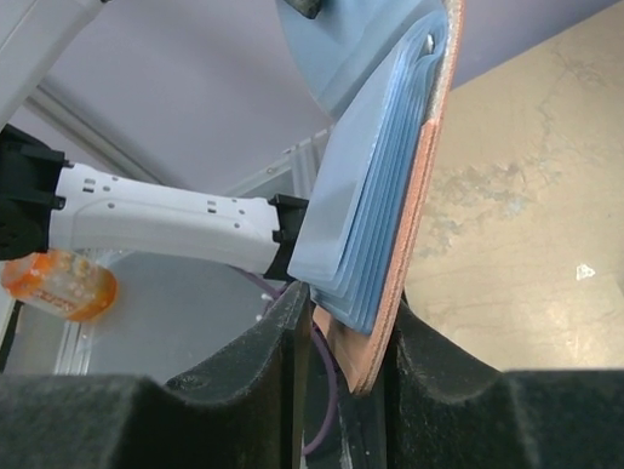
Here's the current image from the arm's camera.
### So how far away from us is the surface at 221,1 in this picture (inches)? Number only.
23.5

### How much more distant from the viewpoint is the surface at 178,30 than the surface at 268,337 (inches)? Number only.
20.7

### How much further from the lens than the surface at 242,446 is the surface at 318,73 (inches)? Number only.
4.5

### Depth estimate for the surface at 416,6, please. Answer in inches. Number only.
4.2

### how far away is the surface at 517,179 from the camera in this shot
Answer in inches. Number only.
21.2

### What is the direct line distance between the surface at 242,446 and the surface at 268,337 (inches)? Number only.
1.6

